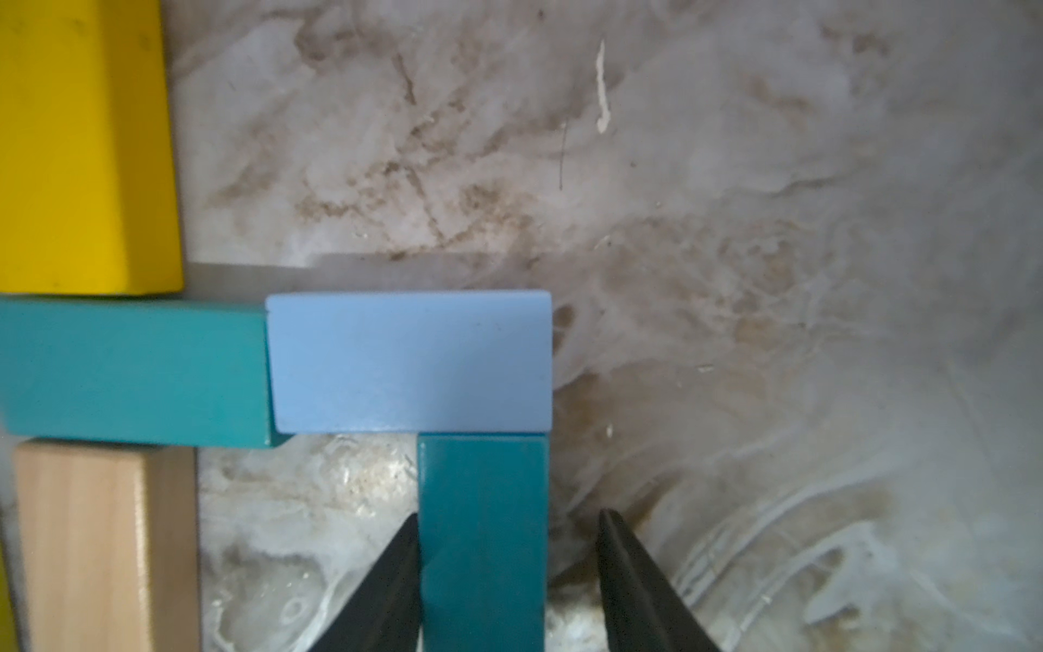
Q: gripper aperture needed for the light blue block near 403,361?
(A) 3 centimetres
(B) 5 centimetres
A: A
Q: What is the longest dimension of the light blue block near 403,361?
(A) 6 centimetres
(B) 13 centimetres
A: A
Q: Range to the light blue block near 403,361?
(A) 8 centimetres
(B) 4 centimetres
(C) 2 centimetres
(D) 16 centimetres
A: A
